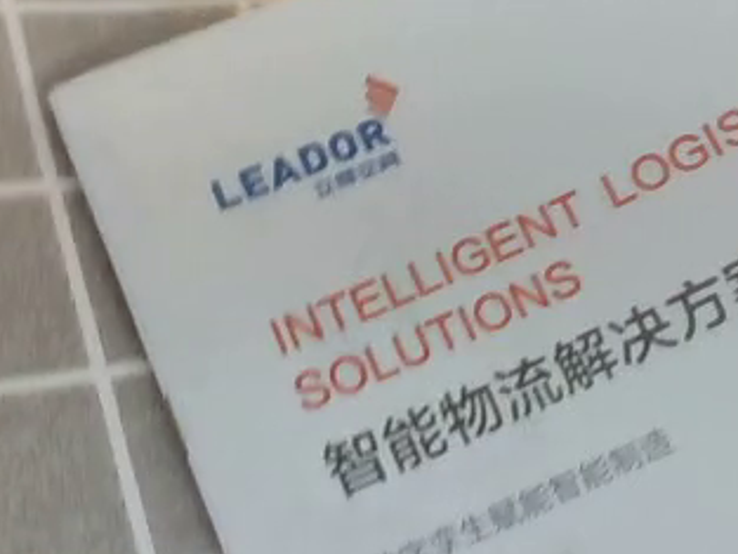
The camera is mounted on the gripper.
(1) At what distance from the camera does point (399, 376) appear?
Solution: Roughly 302 mm.
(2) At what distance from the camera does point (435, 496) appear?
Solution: Roughly 291 mm.
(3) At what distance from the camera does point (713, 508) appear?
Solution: Roughly 309 mm.
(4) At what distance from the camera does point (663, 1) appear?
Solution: Roughly 380 mm.
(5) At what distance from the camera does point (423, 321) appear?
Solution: Roughly 311 mm.
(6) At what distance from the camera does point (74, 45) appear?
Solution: Roughly 319 mm.
